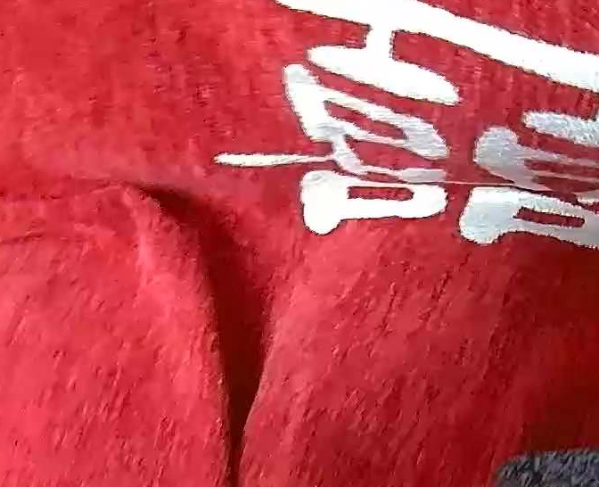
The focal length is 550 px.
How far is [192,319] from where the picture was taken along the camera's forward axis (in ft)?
0.702

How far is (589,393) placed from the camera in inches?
5.39

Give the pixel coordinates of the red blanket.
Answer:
(479, 330)

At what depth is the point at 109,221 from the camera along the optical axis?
242 mm

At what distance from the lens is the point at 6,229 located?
0.255 metres

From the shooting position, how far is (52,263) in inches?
9.45

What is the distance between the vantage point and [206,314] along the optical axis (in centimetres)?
21.3

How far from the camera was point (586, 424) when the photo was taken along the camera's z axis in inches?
5.20

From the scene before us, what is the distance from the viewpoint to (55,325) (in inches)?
8.72
